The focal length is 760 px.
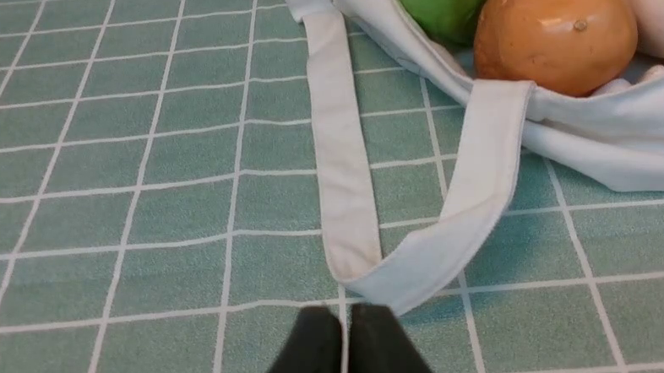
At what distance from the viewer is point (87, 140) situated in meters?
0.386

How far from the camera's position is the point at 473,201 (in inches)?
10.79

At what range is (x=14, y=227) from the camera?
1.129 ft

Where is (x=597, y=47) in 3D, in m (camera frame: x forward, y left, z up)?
(0.291, -0.101, 0.053)

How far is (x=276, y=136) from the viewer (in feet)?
1.226

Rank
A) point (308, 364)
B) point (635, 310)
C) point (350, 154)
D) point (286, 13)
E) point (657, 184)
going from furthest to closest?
1. point (286, 13)
2. point (350, 154)
3. point (657, 184)
4. point (635, 310)
5. point (308, 364)

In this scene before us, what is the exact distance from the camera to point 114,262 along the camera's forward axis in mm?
321

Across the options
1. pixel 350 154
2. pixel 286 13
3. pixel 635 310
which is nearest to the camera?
pixel 635 310

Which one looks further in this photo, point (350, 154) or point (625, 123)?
point (350, 154)

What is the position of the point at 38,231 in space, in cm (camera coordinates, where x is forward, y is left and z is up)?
(34.0, 13.0, -2.0)

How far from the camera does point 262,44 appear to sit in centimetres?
43.8

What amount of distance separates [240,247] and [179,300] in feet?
0.112

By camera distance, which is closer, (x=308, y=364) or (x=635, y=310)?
(x=308, y=364)

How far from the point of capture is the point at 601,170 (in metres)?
0.309

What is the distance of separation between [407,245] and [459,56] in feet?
0.452

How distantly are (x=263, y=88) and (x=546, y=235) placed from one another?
0.173 metres

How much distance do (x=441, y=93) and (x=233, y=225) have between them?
0.128 m

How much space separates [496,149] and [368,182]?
2.83 inches

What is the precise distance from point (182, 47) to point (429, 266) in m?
0.245

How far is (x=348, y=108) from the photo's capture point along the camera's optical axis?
0.377 meters

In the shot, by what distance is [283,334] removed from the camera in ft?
0.932

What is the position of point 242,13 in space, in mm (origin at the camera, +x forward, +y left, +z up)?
(467, 55, 107)

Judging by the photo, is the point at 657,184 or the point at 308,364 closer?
the point at 308,364
